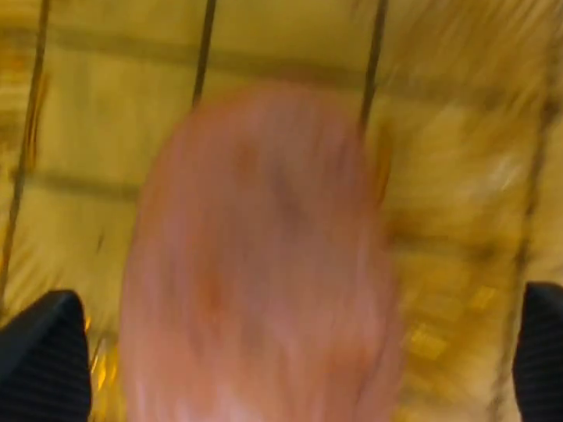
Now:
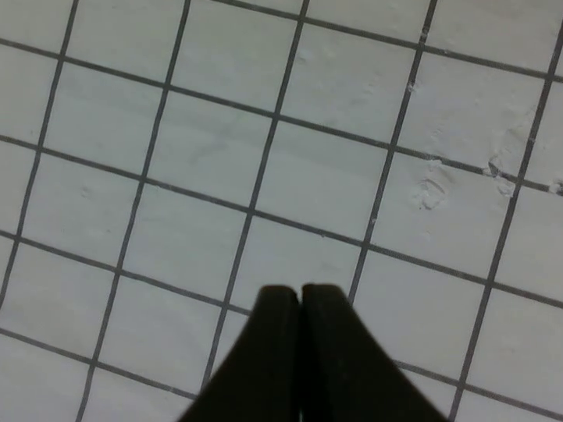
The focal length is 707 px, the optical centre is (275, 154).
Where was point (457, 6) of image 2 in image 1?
out of view
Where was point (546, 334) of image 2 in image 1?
out of view
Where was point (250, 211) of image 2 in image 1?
out of view
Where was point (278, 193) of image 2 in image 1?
out of view
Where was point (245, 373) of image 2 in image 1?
on the gripper
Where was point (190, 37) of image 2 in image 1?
out of view
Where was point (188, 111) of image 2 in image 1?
out of view
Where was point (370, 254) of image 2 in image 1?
out of view
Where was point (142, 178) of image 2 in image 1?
out of view
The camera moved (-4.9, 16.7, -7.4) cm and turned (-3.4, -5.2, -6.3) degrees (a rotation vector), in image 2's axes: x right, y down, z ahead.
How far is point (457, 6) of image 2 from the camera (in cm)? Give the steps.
Same point in image 1: out of view, so can't triangulate
Depth by eye ~ 27.4 cm
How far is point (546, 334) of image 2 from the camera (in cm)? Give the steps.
Same point in image 1: out of view, so can't triangulate
Depth by eye ~ 26.9 cm
